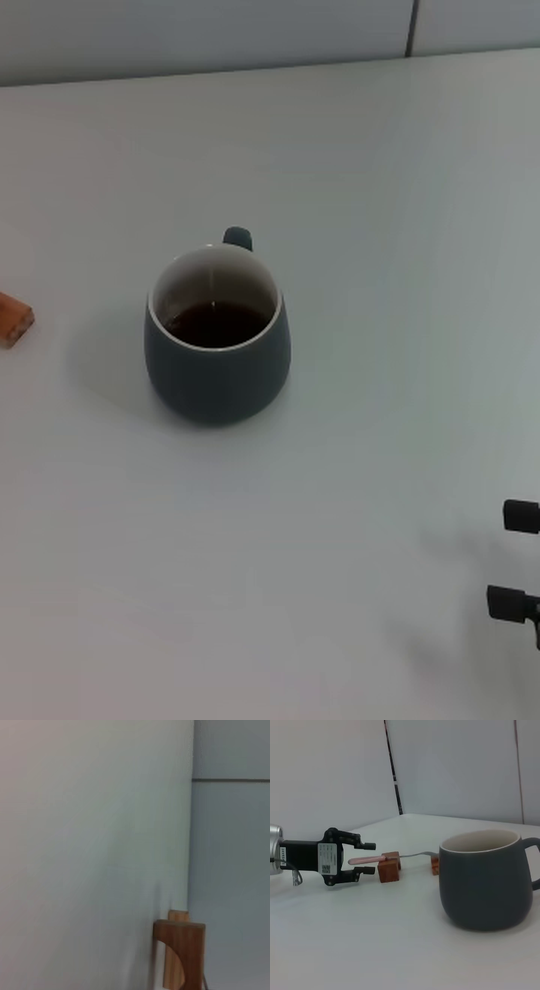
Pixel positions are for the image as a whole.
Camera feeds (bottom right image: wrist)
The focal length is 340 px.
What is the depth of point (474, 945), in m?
0.331
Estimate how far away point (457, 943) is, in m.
0.339
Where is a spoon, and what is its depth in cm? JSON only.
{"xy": [374, 858], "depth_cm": 53.8}
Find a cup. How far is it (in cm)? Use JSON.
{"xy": [483, 880], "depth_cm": 32.7}
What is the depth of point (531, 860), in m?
0.499
